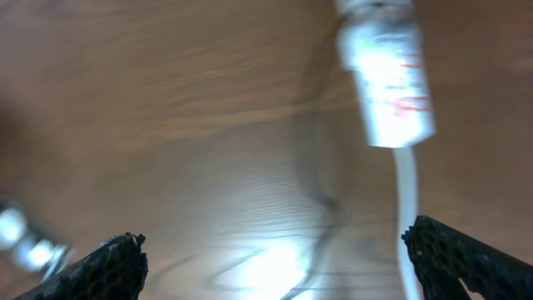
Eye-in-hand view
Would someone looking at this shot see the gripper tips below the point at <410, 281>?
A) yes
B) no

B)

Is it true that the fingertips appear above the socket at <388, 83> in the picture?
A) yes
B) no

B)

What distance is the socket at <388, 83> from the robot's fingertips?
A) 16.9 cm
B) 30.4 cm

B)

